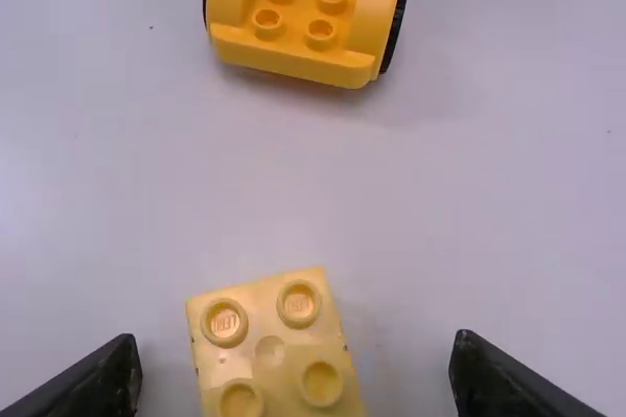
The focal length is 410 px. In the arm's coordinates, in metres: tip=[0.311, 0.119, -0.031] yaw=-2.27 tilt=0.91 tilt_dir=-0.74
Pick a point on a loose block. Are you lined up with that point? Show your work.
Loose block: at (280, 367)
Where the gripper would land if lowered vertically: (296, 355)
Offset right in the image ~ -0.004 m
Offset up in the image ~ -0.003 m
Image right, in the arm's axes = (cos(yaw), sin(yaw)) = (cos(-2.27), sin(-2.27)) = (-0.644, -0.765)
Image up, in the arm's axes = (-sin(yaw), cos(yaw)) = (0.765, -0.644)
Move = offset right * image right + offset up * image up = -0.004 * (-0.644, -0.765) + (-0.003) * (0.765, -0.644) = (0.000, 0.005) m
New position = tip + move = (0.311, 0.119) + (0.000, 0.005) = (0.311, 0.124) m
Distance to move = sqrt(0.000**2 + 0.005**2) = 0.005 m
Lined up (within 0.02 m)? 0.005 < 0.02, so yes
